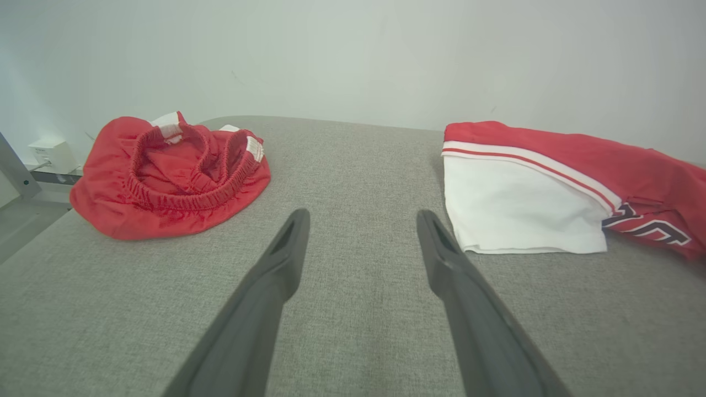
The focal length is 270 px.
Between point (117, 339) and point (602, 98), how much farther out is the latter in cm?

39.5 cm.

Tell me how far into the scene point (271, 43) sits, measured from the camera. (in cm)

56.1 cm.

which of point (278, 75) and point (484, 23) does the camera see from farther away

Point (278, 75).

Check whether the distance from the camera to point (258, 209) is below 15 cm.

No.

